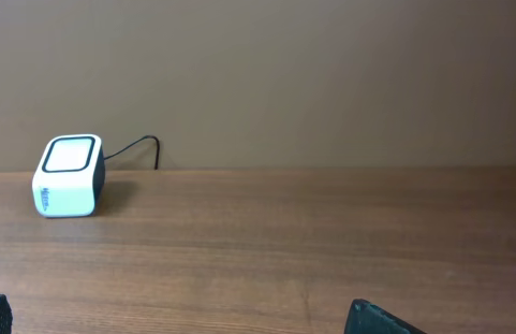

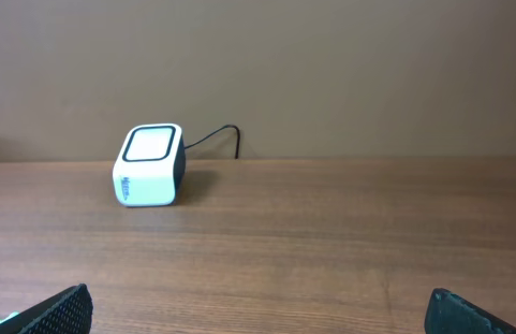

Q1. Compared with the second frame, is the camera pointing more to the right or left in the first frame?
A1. right

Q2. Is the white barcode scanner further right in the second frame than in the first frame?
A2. yes

